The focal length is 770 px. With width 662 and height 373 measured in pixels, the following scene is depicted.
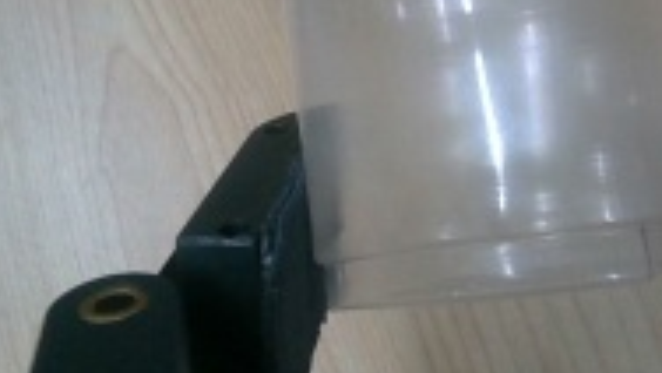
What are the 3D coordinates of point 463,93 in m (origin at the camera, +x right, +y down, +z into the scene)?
(0.014, -0.010, 0.078)

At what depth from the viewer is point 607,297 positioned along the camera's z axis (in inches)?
7.39

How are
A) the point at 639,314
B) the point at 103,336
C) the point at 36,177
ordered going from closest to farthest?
the point at 103,336 < the point at 639,314 < the point at 36,177

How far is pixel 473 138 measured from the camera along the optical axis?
78 mm

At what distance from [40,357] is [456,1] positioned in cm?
5.0

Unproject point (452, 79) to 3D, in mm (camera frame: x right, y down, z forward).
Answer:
(13, -11, 78)

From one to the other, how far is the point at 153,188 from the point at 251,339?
13.5 cm

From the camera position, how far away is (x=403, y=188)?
3.19 inches

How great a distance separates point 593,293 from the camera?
18.8 cm

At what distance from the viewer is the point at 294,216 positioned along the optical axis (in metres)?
0.082

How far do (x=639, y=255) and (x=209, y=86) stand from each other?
0.153 metres

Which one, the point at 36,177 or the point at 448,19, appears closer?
the point at 448,19

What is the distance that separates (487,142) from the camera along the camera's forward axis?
7.8 centimetres

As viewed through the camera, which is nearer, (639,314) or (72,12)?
(639,314)

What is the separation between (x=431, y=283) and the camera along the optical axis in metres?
0.080

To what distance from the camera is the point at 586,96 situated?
0.076m

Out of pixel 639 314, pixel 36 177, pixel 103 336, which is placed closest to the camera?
pixel 103 336

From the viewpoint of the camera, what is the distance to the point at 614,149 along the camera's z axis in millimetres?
76

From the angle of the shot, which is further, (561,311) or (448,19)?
(561,311)

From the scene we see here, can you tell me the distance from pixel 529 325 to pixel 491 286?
0.383 ft

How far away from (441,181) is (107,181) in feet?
0.475

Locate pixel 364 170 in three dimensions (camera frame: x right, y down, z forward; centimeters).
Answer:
(0.4, -0.2, 8.3)

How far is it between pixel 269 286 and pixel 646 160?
0.040 metres
